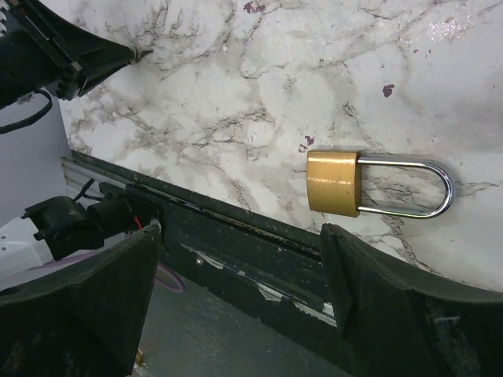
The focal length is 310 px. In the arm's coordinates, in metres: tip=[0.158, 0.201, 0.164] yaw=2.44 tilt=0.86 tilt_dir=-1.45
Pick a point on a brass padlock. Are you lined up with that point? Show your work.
Brass padlock: pixel (334, 182)
Where the gripper would land if lowered straight down: (357, 171)
Offset right in the picture ~ -0.018 m
Offset up in the picture ~ -0.013 m
Picture right, in the arm's axes = (cos(yaw), sin(yaw)) = (cos(2.44), sin(2.44)) = (-0.764, 0.645)
Picture up, in the arm's axes = (-sin(yaw), cos(yaw)) = (-0.645, -0.764)
Move = offset right * picture right + offset up * picture up = -0.018 * (-0.764, 0.645) + (-0.013) * (-0.645, -0.764) = (0.022, -0.002) m
New position = tip + move = (0.158, 0.201) + (0.022, -0.002) = (0.180, 0.199) m
Length of the move = sqrt(0.022**2 + (-0.002)**2) = 0.022 m
Lined up (within 0.02 m)? 0.022 >= 0.02, so no
